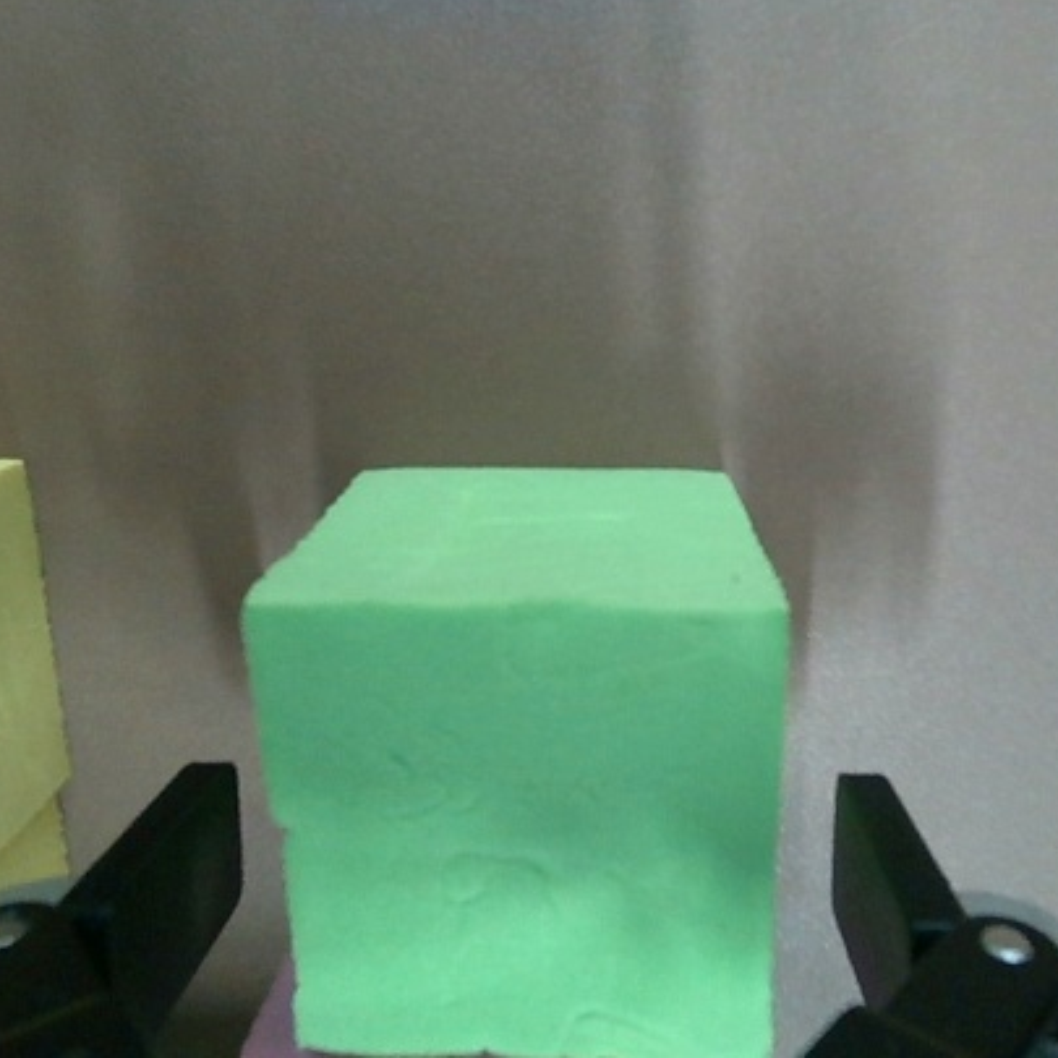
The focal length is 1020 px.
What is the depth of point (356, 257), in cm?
16.0
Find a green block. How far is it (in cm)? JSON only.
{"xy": [518, 667], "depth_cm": 10.7}
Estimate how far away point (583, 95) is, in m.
0.15
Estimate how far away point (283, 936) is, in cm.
18.8
